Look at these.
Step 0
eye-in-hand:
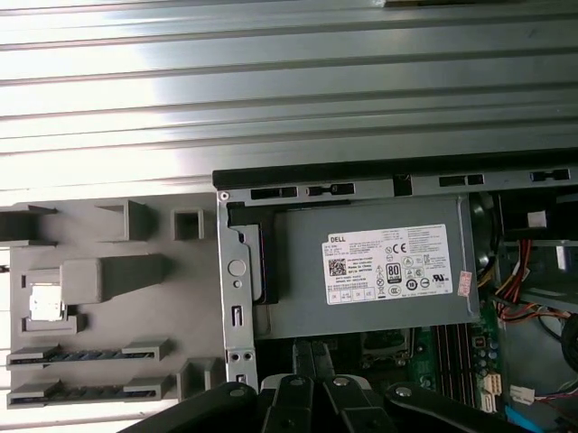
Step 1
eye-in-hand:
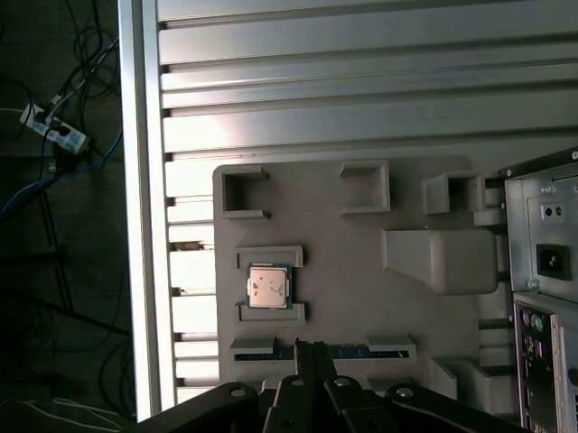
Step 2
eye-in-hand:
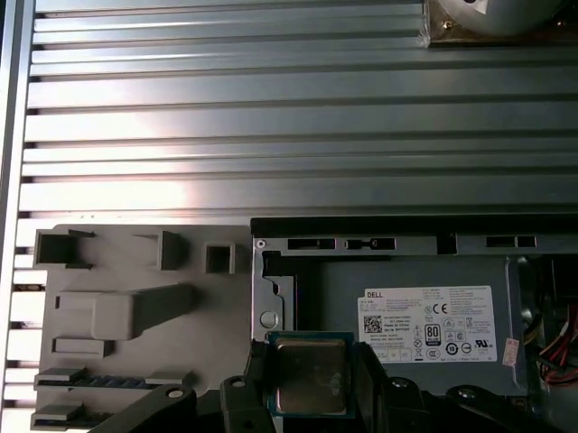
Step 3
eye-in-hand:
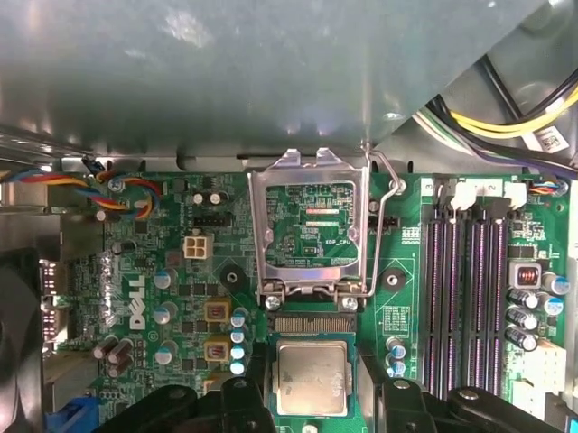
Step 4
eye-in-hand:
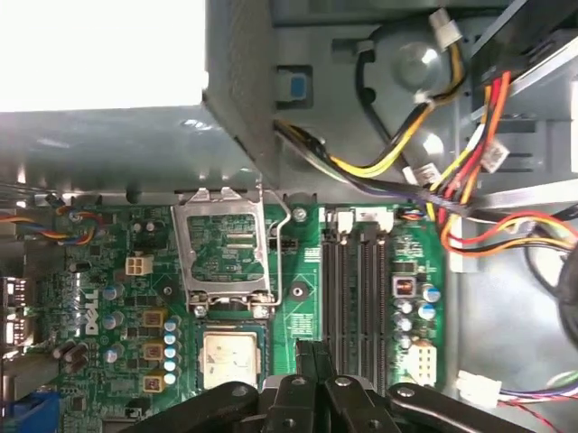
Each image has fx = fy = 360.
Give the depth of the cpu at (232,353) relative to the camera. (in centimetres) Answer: 19.6
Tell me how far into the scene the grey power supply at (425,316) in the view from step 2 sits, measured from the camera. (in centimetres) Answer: 20.6
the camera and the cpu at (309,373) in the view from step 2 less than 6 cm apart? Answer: no
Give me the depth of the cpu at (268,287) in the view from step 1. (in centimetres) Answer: 28.9
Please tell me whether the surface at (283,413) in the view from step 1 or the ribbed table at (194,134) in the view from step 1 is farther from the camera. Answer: ribbed table at (194,134) in the view from step 1
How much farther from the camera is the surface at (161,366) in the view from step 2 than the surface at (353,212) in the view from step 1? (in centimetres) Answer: 9.8
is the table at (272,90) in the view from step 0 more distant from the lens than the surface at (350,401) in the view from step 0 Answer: yes
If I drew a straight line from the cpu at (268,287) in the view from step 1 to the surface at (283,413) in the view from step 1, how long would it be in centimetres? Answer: 20.1
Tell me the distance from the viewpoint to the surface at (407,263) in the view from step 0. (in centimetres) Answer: 21.7
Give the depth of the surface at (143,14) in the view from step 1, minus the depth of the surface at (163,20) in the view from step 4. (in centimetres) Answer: 25.7
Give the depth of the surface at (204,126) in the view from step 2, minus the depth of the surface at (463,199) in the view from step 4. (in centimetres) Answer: 23.5
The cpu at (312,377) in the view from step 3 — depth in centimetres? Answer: 15.7
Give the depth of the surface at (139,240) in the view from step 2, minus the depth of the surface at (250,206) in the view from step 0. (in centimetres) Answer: 16.7
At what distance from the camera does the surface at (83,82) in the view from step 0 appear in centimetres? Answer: 38.2
